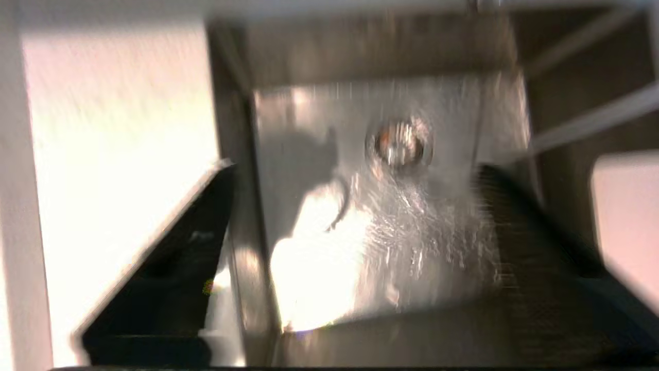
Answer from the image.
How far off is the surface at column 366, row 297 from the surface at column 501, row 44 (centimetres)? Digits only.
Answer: 40
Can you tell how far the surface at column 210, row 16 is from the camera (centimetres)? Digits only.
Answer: 29
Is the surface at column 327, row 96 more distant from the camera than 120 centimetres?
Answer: no
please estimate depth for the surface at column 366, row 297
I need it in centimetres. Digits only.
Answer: 52
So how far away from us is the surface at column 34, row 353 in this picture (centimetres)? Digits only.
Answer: 23
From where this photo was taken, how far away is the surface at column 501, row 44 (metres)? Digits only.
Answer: 0.44
